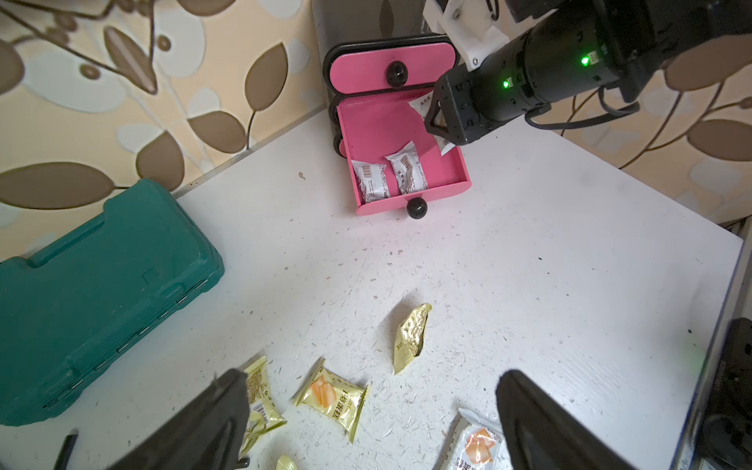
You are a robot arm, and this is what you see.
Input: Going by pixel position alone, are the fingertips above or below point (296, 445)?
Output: Above
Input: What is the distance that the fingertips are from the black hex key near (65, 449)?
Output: About 41.2 centimeters
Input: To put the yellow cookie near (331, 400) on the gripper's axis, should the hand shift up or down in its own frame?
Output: Down
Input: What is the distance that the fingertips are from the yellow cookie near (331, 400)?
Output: About 23.9 centimeters
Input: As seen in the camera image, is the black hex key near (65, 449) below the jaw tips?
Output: Yes
